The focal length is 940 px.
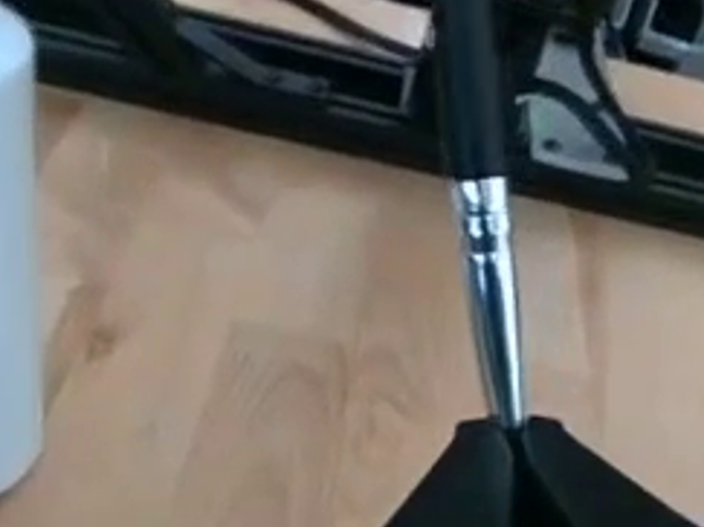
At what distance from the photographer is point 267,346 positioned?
1.130 ft

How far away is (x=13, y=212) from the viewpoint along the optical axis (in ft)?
0.72

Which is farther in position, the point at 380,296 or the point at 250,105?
the point at 250,105

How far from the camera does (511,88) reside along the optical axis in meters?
0.43

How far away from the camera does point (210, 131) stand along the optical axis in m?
0.44

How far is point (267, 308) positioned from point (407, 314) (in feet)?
0.18

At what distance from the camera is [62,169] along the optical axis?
1.312 ft

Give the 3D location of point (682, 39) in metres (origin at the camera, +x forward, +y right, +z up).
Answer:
(1.946, 0.691, 0.467)

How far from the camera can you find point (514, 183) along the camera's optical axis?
1.479 ft

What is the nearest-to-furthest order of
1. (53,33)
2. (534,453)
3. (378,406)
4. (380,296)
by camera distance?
(534,453) → (378,406) → (380,296) → (53,33)

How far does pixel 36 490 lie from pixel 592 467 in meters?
0.23

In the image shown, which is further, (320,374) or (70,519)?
(320,374)

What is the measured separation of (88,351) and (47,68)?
0.575ft

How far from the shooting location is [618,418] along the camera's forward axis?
350 millimetres

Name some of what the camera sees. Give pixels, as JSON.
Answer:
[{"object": "brush", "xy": [467, 91]}]

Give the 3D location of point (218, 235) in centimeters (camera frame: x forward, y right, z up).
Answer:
(38.6, -5.3, 1.1)

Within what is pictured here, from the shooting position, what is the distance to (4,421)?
10.19 inches

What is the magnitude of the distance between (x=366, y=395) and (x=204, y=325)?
0.211ft
